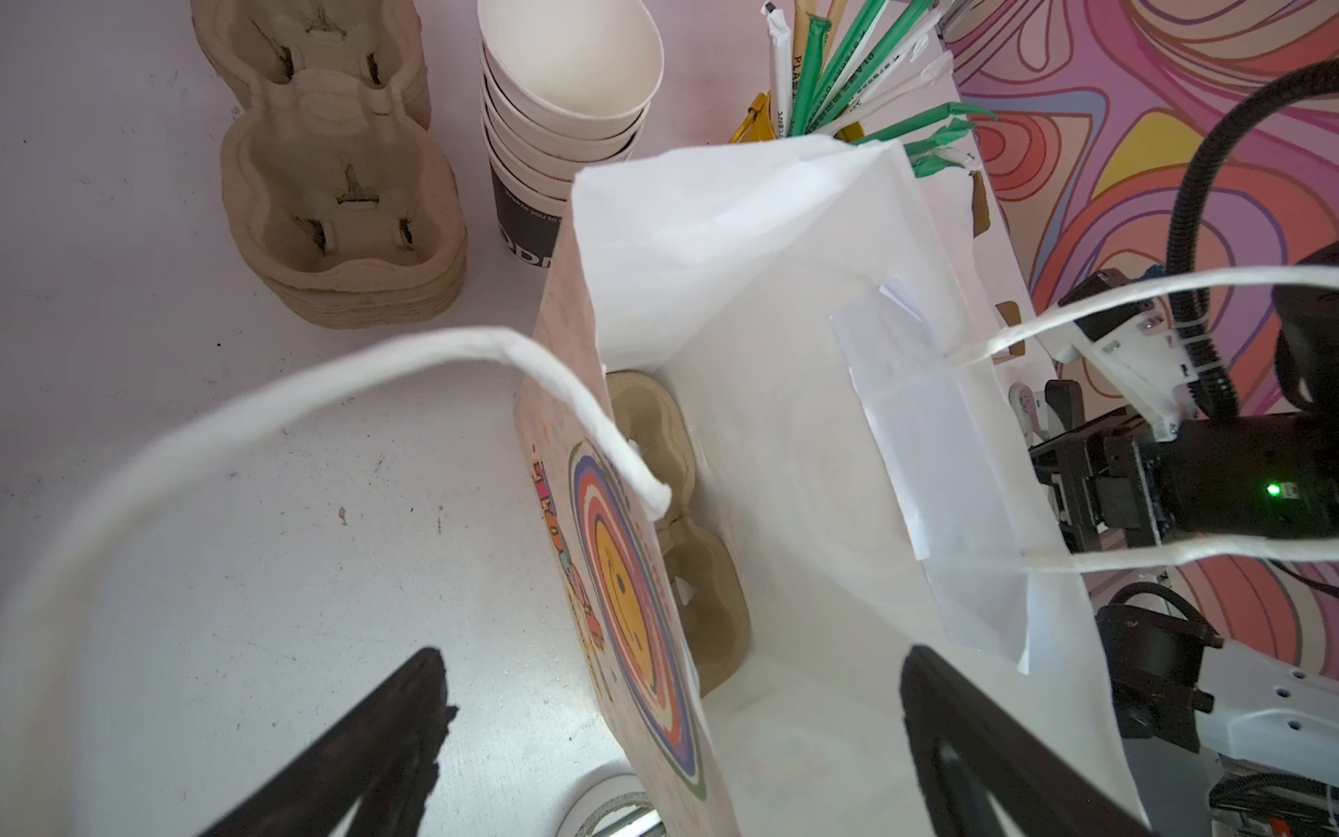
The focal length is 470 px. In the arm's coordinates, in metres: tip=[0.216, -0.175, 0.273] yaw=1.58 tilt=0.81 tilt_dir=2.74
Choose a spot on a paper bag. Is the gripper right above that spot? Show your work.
Paper bag: pixel (722, 248)
Spot straight below the gripper: (526, 584)
Offset right in the picture ≈ 0.041 m
Offset up in the picture ≈ 0.130 m
Picture right, in the arm's axes = (cos(yaw), sin(yaw)) = (cos(1.58), sin(1.58)) = (-0.009, 1.000)
Picture up, in the arm's axes = (-sin(yaw), cos(yaw)) = (-1.000, -0.009)
Move = offset right × picture right + offset up × picture up = 0.041 × (-0.009, 1.000) + 0.130 × (-1.000, -0.009) = (-0.130, 0.040) m
New position = tip + move = (0.216, -0.175) + (-0.130, 0.040) = (0.086, -0.135) m
Distance to move = √((-0.130)² + 0.040²) = 0.136 m
Lined up (within 0.02 m)? 0.136 ≥ 0.02, so no
